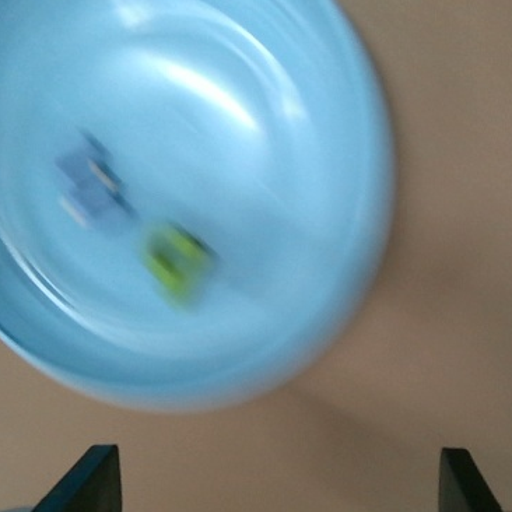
How far ahead of the fingertips is the blurred blue letter at pixel (93, 188), measured along the gripper's pointing direction? Use inches. Tell me briefly.
3.1 inches ahead.

What distance along the pointing axis separates the jaws from the green letter at pixel (176, 260)? Use inches. Tell me briefly.
3.0 inches along the approach axis.

I'd like to know the vertical offset, gripper frame, from my fingers' line to the green letter at pixel (176, 260). Use inches. Tell me briefly.
Moving 2.4 inches up aligns it.

Looking at the image, is the blurred blue letter at pixel (93, 188) situated on the gripper's left or right? Tell me briefly.
The answer is left.

The green letter at pixel (176, 260) on the left side of the tool?
yep

